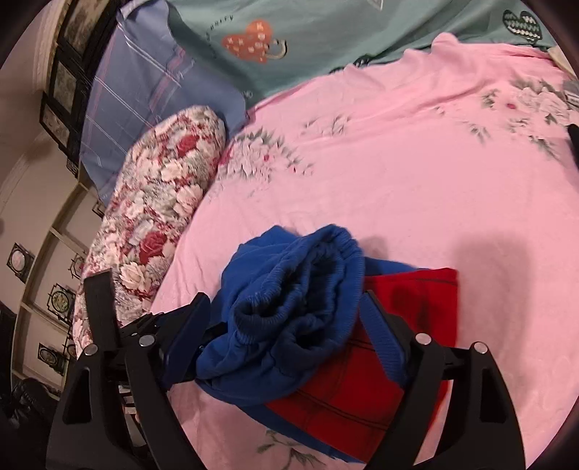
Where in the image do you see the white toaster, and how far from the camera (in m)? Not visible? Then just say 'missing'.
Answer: missing
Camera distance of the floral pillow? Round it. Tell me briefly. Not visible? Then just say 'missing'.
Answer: In camera coordinates, the floral pillow has a depth of 0.46 m.
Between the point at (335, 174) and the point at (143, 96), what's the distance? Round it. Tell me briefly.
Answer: The straight-line distance between the point at (335, 174) and the point at (143, 96) is 0.81 m.
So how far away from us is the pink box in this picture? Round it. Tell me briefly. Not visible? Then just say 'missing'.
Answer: missing
